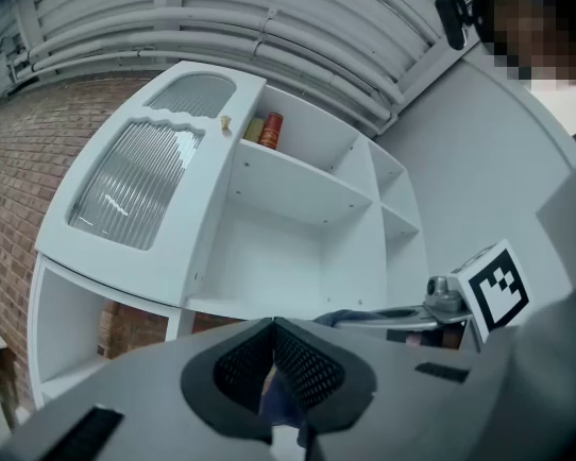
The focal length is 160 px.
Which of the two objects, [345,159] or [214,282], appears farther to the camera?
[345,159]

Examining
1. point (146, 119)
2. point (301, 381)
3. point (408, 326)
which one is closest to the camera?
point (301, 381)

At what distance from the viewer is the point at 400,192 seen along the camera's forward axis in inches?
25.90

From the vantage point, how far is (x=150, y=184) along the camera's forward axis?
0.655 feet

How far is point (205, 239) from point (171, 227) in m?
0.082

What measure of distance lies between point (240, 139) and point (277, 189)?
170mm

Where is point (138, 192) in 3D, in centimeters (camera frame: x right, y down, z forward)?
(-22.9, -6.3, 18.8)

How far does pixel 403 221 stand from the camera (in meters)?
0.498

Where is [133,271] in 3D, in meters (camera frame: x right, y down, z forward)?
(-0.198, 0.051, 0.150)

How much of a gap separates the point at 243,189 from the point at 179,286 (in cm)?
34.4

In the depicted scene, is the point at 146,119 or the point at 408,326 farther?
the point at 146,119

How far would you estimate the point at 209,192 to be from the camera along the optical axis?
227 mm

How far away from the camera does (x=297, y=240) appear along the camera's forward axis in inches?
22.48

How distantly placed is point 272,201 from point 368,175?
0.316 m

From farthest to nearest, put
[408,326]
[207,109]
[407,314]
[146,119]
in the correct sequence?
[207,109] > [146,119] > [407,314] > [408,326]

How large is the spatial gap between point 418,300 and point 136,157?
859 mm

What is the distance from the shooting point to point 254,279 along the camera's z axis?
0.467 m

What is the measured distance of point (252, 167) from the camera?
0.370 meters

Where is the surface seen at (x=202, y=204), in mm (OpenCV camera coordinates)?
(-125, -40, 217)

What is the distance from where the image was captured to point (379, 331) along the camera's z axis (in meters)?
0.118

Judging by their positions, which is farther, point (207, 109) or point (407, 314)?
point (207, 109)

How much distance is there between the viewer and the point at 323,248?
59.8cm

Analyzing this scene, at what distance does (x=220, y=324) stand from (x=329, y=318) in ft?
1.386
